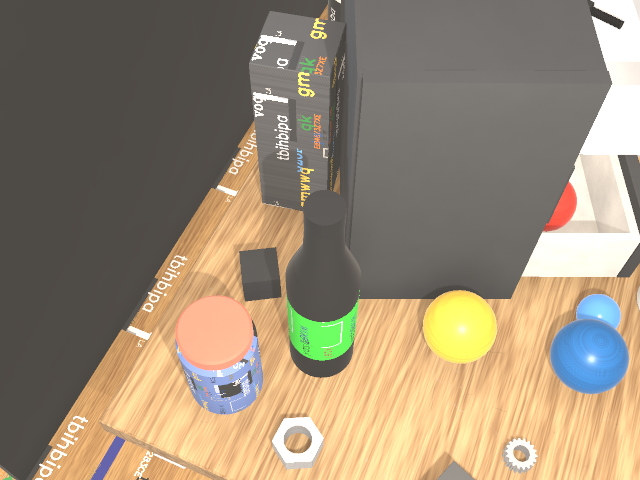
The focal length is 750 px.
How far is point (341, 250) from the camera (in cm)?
54.3
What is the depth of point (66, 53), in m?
1.019
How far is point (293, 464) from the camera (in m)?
0.633
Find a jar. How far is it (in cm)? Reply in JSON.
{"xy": [219, 354], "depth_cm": 58.1}
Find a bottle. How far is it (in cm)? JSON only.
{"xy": [322, 289], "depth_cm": 56.2}
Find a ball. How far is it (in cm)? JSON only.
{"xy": [589, 356], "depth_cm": 63.7}
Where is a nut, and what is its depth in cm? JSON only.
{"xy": [294, 428], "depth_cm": 65.0}
